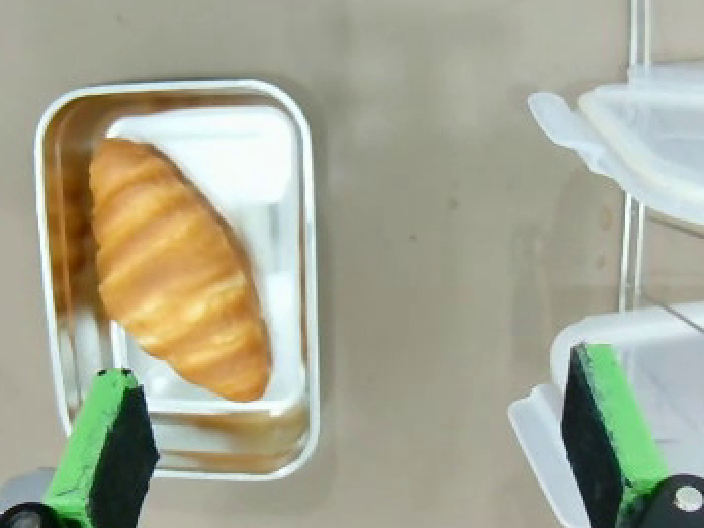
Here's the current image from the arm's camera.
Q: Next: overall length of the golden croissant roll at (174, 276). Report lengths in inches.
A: 5.0
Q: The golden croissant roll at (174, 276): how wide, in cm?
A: 7.0
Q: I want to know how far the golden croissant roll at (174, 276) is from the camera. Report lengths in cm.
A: 32.9
